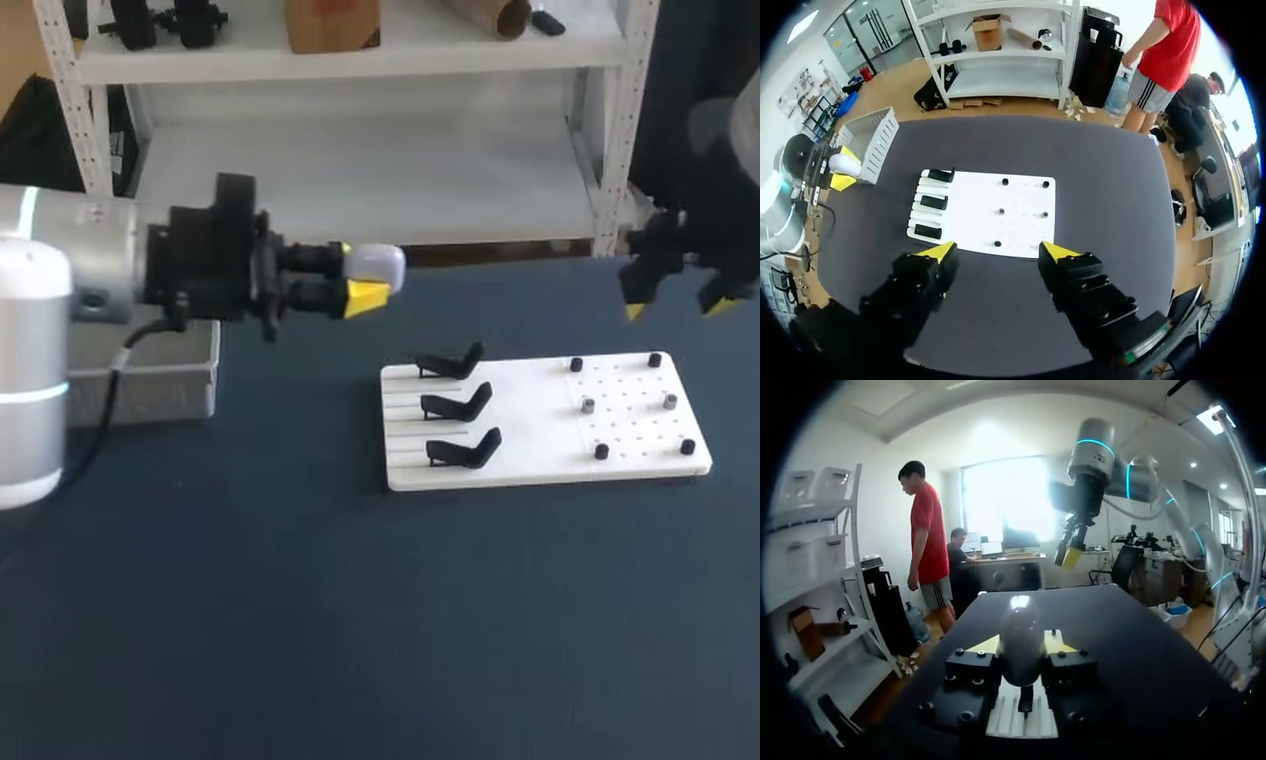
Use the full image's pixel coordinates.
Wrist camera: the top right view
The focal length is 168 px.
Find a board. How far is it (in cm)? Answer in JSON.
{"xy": [1020, 213], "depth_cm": 30.9}
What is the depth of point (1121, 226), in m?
0.28
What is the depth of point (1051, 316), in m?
0.23
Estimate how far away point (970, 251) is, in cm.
29.3
